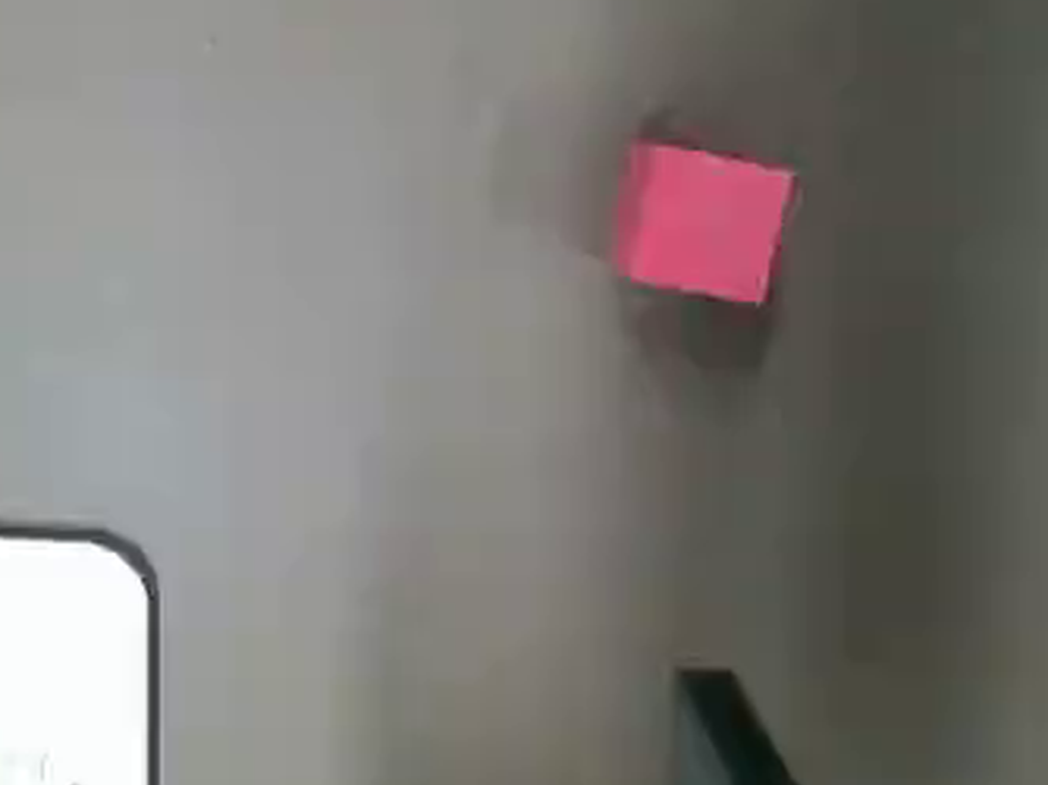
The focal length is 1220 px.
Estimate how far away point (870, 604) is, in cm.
62.3
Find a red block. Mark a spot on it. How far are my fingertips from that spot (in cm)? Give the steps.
Where the fingertips would meet: pixel (320, 689), depth ≈ 15.6 cm
Red block: pixel (698, 215), depth ≈ 53.1 cm
Ahead = object depth − fingertip depth = 53.1 − 15.6 = 37.5 cm
Right of the fingertips ≈ 14.5 cm
Down from the fingertips ≈ -8.5 cm
Straight-line distance = √(ahead² + right² + down²) = √(37.5² + 14.5² + (-8.5)²) = 41.1 cm
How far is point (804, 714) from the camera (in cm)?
63.3
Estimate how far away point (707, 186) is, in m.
0.53
